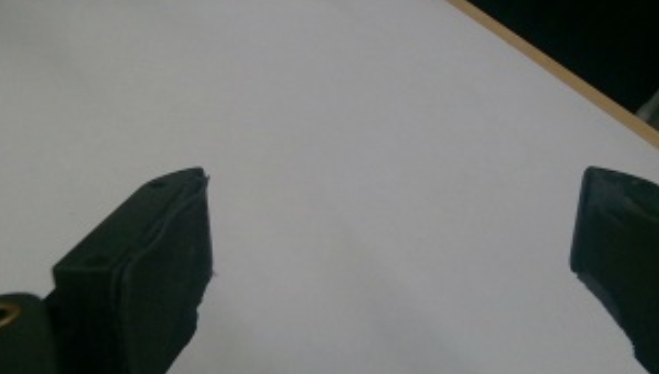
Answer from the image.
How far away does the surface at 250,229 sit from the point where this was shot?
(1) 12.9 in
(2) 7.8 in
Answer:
2
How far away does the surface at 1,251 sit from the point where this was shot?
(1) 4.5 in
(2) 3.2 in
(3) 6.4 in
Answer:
3
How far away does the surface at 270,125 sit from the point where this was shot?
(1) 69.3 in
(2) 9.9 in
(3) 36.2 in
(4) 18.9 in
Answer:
2
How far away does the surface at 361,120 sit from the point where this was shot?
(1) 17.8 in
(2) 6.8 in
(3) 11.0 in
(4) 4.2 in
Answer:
3
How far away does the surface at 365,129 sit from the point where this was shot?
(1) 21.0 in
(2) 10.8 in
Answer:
2
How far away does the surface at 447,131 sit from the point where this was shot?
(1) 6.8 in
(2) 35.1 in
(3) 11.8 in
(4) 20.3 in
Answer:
3
